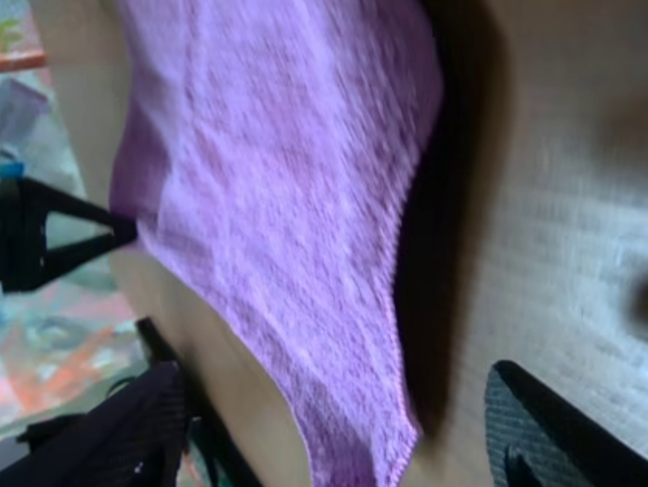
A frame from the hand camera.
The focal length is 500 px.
Question: Straight-line distance, gripper fingertips to the cloth near column 287, row 90? Give it in cm. Round it. Answer in a sentence.
Answer: I'd put it at 11 centimeters.

